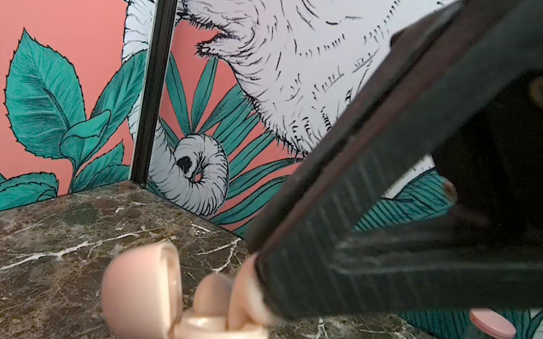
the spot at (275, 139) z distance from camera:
72.9 cm
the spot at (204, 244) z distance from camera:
63.0 cm
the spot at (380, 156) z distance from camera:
7.3 cm
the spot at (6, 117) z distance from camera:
53.7 cm
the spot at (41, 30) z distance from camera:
54.8 cm
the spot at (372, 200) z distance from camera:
7.4 cm
